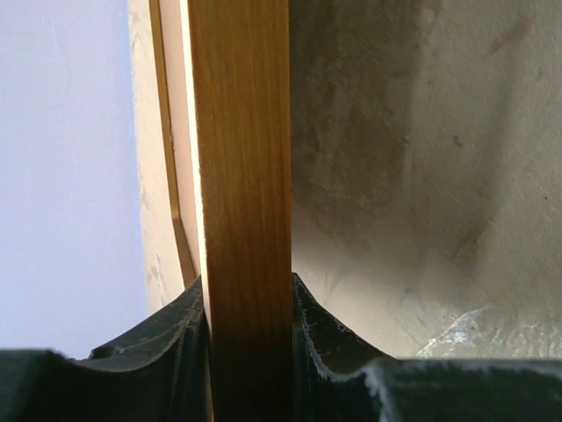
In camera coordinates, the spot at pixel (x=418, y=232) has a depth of 0.160 m.
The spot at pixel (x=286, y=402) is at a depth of 0.099 m.
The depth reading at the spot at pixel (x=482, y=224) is 0.136 m.
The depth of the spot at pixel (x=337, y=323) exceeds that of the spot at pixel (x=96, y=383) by 0.049 m.
